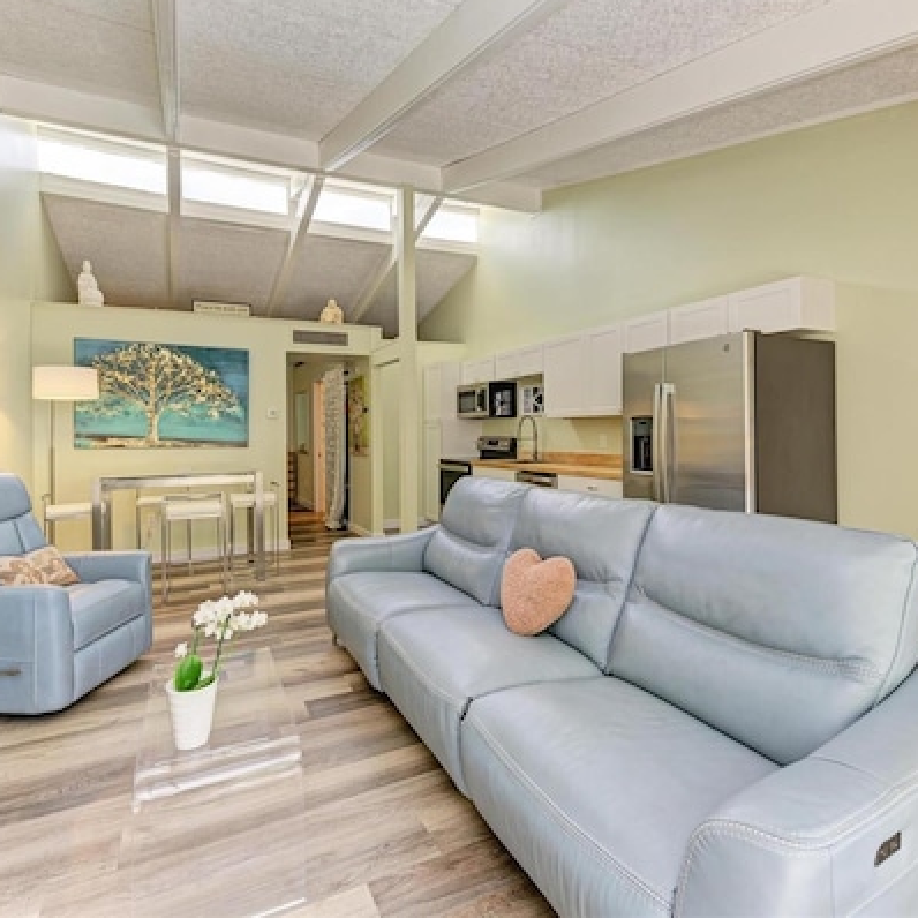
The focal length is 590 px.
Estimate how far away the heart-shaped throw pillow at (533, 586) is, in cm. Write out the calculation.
Endpoints: (530, 548), (530, 637)
Actual size ≈ 32.6 cm
Apparent size = 637 - 548 = 89 px
Distance = focal length × actual size / apparent size = 590 × 32.6 / 89 = 216.1 cm
